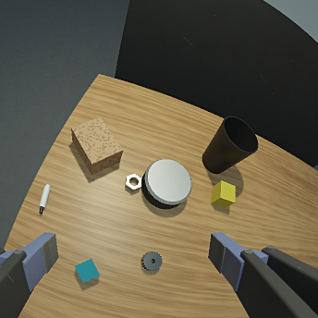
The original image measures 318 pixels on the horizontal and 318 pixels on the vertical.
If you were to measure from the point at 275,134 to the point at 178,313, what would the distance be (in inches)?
33.60

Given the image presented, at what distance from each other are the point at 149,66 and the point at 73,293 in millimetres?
715

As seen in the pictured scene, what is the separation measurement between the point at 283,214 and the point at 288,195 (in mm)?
72

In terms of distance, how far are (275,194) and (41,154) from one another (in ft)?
3.499

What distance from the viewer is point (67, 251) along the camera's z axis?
243mm

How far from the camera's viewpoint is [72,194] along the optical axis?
0.954ft

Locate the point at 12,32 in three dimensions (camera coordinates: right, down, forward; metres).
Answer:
(-1.648, -1.529, 1.482)

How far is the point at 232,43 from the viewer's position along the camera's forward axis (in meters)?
0.542

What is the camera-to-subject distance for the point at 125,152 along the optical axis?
0.364 metres

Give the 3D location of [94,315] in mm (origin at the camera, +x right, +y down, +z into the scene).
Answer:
(-85, 227, 206)

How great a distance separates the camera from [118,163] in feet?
1.137

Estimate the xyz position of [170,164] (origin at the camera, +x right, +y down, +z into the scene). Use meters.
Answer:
(0.020, 0.010, 0.338)

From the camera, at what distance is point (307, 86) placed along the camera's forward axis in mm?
577

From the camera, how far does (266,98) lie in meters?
0.680

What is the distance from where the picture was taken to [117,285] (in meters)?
0.242

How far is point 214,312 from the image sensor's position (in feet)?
0.841
